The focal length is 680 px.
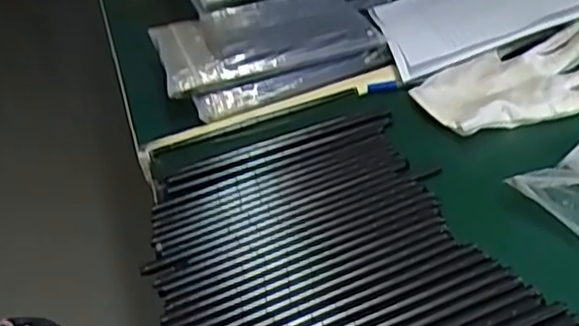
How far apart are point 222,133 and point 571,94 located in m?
0.272

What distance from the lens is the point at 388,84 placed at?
1.879 feet

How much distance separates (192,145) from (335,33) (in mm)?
164

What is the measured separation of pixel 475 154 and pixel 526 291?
151mm

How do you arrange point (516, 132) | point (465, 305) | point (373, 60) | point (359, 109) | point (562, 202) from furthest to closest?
point (373, 60) → point (359, 109) → point (516, 132) → point (562, 202) → point (465, 305)

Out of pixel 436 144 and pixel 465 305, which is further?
pixel 436 144

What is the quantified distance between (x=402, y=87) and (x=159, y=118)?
262 millimetres

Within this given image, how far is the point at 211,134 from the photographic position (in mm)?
556

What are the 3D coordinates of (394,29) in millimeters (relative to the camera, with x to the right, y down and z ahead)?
(100, -127, 635)

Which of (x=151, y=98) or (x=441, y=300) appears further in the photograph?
(x=151, y=98)

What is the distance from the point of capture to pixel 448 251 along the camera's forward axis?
38.6cm

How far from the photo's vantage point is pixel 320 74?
0.594 metres

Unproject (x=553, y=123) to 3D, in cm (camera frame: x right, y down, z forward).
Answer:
(19.1, -2.9, 47.7)

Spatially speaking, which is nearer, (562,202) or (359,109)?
(562,202)

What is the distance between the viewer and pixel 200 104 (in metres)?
0.575

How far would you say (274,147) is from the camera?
521 millimetres

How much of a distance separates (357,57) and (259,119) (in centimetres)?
11.1

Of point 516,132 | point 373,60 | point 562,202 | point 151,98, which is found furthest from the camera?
point 151,98

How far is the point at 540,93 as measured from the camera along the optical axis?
49.6 centimetres

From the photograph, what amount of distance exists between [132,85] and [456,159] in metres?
0.382

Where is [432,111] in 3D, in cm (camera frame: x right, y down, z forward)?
(10.6, -3.8, 49.4)

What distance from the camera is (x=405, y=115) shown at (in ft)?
1.719

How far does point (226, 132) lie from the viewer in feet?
1.826
